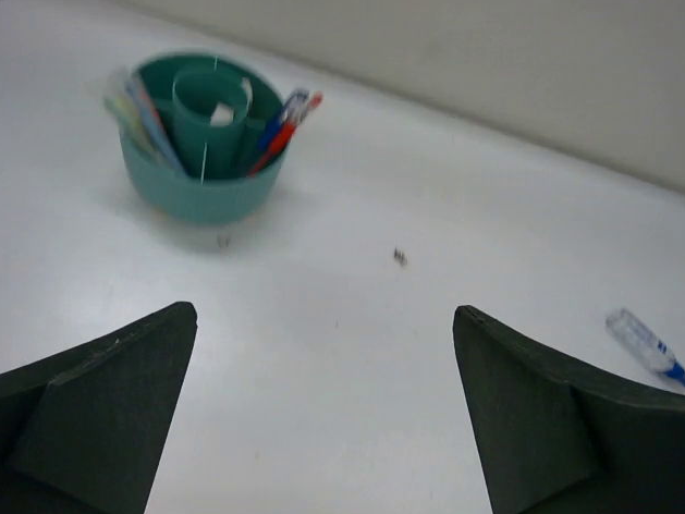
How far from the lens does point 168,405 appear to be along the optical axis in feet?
0.413

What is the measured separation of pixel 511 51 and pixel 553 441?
1.848 ft

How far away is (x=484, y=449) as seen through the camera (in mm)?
117

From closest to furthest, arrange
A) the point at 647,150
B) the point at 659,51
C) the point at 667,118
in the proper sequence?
the point at 659,51, the point at 667,118, the point at 647,150

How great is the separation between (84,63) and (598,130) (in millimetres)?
690

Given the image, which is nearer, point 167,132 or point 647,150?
point 167,132

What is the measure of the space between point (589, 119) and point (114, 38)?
64.2cm

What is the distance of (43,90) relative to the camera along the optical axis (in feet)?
1.439

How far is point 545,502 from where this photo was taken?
0.273 feet

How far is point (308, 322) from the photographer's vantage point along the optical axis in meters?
0.427

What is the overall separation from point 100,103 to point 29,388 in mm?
474

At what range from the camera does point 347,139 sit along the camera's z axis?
55.3 cm

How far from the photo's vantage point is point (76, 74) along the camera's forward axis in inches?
18.12

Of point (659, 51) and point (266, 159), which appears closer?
point (266, 159)

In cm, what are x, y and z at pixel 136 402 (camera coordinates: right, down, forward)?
(-5.2, 3.7, 10.6)

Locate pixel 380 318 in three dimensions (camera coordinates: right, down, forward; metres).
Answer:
(0.041, 0.066, 0.457)

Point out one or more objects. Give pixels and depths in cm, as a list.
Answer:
- blue cap (676,374): 53.6 cm
- round teal plastic cup (200,195): 35.2 cm
- small pale block (220,113): 39.9 cm

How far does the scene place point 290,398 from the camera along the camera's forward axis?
1.278 feet
